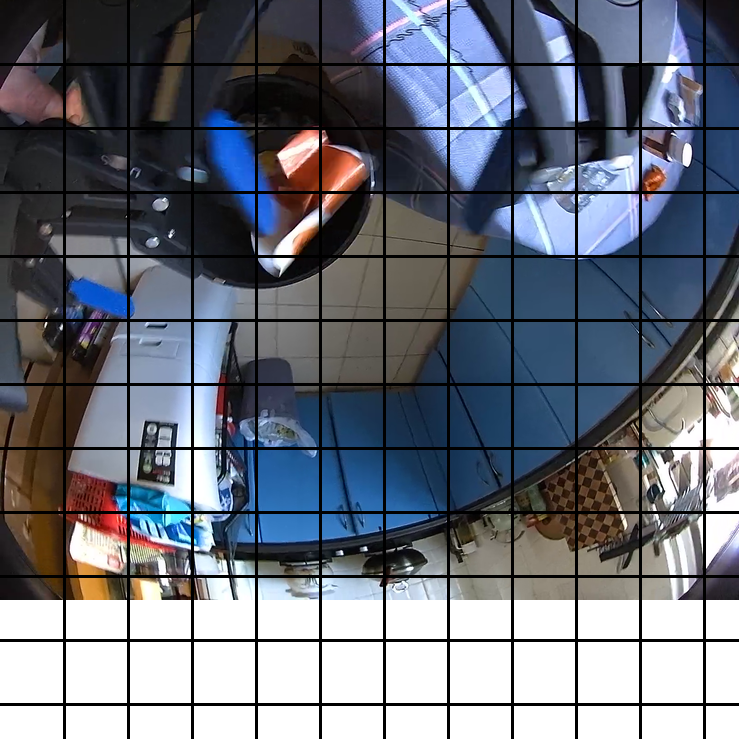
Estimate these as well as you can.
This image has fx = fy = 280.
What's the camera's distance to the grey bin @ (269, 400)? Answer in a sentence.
The grey bin @ (269, 400) appears at a camera distance of 99.5 centimeters.
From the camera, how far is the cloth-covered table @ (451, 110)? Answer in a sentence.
The distance from the camera to the cloth-covered table @ (451, 110) comes out to 15.6 centimeters.
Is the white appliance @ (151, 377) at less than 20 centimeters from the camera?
No
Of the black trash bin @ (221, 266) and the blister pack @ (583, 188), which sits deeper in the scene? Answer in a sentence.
Of the black trash bin @ (221, 266) and the blister pack @ (583, 188), the camera is farther from the black trash bin.
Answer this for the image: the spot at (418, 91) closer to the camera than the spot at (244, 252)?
Yes
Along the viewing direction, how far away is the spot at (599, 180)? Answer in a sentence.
The depth of the spot at (599, 180) is 18.9 centimeters.
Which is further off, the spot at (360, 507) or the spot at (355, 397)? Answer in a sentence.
Depth comparison of the spot at (360, 507) and the spot at (355, 397): the farther is the spot at (355, 397).
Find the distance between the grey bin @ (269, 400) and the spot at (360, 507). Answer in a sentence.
The estimated distance from the spot at (360, 507) to the grey bin @ (269, 400) is 57.4 centimeters.
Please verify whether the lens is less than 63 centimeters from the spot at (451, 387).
No
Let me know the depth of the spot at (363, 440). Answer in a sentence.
The distance between the lens and the spot at (363, 440) is 120.0 centimeters.
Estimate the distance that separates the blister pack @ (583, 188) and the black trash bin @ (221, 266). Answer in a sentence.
The direct distance between the blister pack @ (583, 188) and the black trash bin @ (221, 266) works out to 38.7 centimeters.
